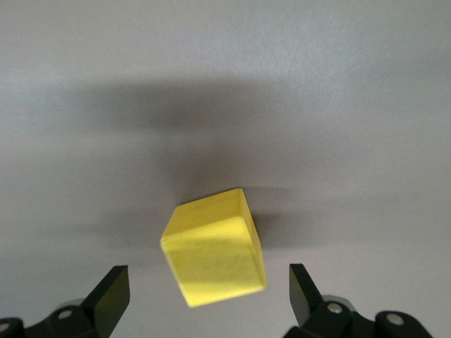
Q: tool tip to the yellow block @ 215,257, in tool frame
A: right: 0.4 cm, up: 1.2 cm, back: 0.9 cm
